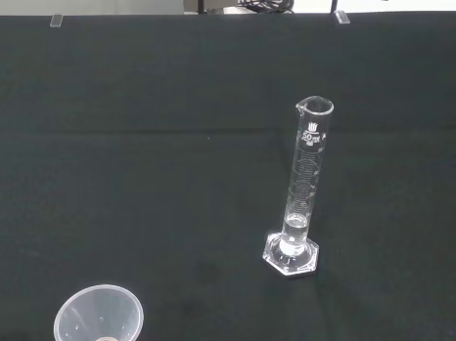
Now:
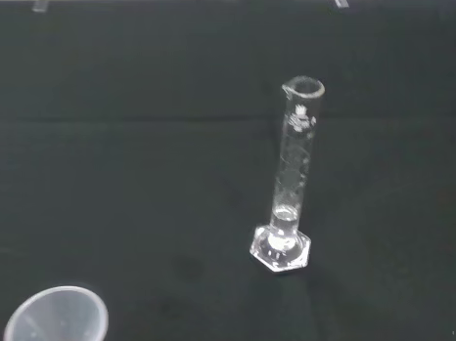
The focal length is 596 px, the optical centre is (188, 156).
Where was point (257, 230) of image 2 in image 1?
[269, 236]
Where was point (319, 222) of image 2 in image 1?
[326, 228]
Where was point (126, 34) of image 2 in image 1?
[140, 50]
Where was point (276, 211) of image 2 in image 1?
[287, 219]
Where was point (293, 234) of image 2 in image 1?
[302, 241]
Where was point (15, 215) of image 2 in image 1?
[43, 221]
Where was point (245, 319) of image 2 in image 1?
[259, 317]
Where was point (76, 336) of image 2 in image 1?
[114, 330]
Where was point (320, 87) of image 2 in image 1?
[330, 106]
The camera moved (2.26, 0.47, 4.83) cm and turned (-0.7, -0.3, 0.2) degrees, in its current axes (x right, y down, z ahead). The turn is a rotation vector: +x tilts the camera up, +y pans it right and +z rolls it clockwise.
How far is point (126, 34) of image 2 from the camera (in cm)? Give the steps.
In image 1: (140, 50)
Lens distortion: small
With the camera's turn undone = (140, 50) rotated by (0.7, 0.3, -0.2) degrees = (143, 43)
Disparity in x = 143 − 126 = 17 px
Pixels from centre = 143 − 188 = -45 px
Depth = (focal length × move right − pixels from centre × move ahead) / disparity = (596 × 2.26 − (-45) × 4.83) / 17 = (1346.96 − (-217.35)) / 17 = 1564.31 / 17 = 92.0 cm
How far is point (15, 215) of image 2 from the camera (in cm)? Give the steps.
In image 1: (43, 221)
Lens distortion: small
With the camera's turn undone = (43, 221) rotated by (0.7, 0.3, -0.2) degrees = (47, 214)
Disparity in x = 47 − 15 = 32 px
Pixels from centre = 47 − 188 = -141 px
Depth = (focal length × move right − pixels from centre × move ahead) / disparity = (596 × 2.26 − (-141) × 4.83) / 32 = (1346.96 − (-681.03)) / 32 = 2027.99 / 32 = 63.4 cm
